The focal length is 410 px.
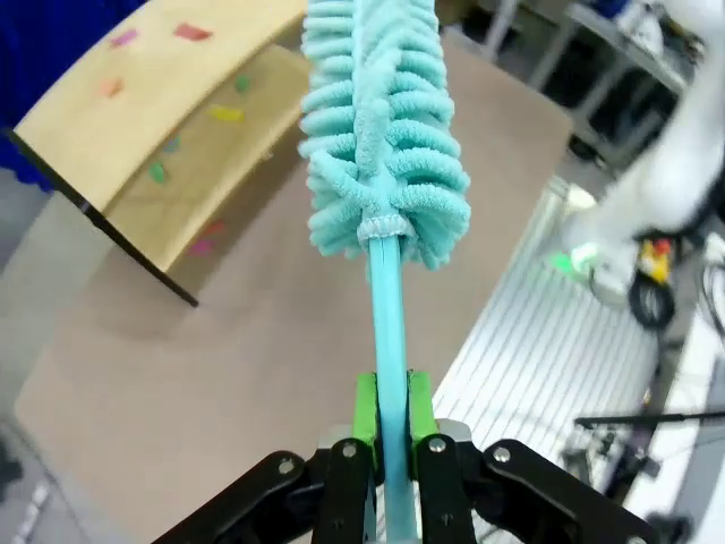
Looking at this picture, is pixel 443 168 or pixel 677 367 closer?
pixel 443 168

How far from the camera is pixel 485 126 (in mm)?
799

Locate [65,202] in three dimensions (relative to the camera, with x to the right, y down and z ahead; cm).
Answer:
(-139.2, -35.5, 153.1)

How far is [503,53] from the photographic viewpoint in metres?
2.234

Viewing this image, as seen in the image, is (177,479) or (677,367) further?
(677,367)

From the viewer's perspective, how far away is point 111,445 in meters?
0.547

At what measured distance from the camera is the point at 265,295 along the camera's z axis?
64.9 cm

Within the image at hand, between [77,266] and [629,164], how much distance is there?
9.615ft

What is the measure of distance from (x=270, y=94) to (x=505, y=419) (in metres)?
0.740

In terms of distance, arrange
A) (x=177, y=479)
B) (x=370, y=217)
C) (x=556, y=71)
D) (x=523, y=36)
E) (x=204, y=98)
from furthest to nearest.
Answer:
(x=523, y=36)
(x=556, y=71)
(x=177, y=479)
(x=204, y=98)
(x=370, y=217)

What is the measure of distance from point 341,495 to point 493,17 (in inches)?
114.08

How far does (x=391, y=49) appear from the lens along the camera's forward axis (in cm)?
12.5

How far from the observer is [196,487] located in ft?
1.804

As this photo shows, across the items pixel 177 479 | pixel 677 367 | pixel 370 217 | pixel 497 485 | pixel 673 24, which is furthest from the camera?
pixel 673 24

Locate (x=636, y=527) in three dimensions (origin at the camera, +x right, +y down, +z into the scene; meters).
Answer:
(0.060, 0.055, 0.065)

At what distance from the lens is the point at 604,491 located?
724 millimetres

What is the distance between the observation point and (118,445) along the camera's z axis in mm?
549

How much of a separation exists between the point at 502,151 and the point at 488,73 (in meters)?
0.232

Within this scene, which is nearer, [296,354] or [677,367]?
[296,354]

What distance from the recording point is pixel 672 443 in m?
0.675

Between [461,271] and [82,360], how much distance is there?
0.680 metres

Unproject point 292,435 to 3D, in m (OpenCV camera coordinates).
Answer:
(-0.110, 0.240, 0.593)

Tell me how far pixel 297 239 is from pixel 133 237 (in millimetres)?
276
